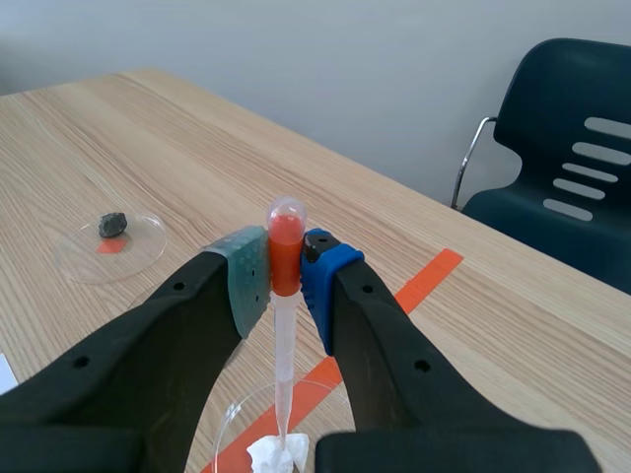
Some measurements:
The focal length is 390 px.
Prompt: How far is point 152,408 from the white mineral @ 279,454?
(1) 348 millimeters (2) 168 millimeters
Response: (2)

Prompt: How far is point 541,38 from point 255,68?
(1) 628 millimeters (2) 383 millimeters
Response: (1)

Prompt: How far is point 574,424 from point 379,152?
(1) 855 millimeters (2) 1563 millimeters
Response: (1)

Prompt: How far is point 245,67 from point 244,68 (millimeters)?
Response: 4 millimeters

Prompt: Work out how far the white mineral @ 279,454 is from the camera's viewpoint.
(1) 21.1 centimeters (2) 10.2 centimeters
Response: (1)

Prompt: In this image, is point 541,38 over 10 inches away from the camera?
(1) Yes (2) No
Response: (1)

